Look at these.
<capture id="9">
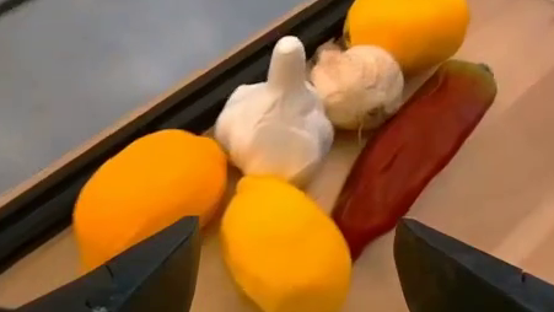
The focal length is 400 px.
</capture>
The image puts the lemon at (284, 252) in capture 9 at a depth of 6.0 inches.
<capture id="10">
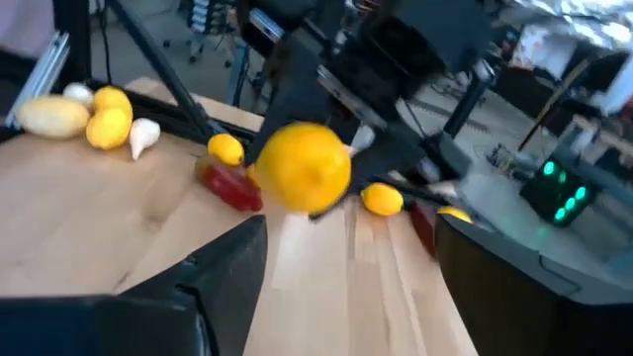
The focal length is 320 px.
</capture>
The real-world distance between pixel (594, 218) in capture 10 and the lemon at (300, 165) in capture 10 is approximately 157.6 inches.
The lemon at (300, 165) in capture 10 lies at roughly 6.9 inches from the camera.
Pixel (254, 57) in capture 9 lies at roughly 8.8 inches from the camera.
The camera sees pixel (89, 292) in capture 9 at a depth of 2.5 inches.
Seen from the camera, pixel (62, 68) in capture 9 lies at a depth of 46.9 inches.
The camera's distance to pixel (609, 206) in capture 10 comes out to 119.8 inches.
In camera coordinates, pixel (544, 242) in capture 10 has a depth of 102.7 inches.
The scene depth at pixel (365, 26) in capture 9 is 8.5 inches.
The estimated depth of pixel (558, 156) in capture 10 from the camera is 120.5 inches.
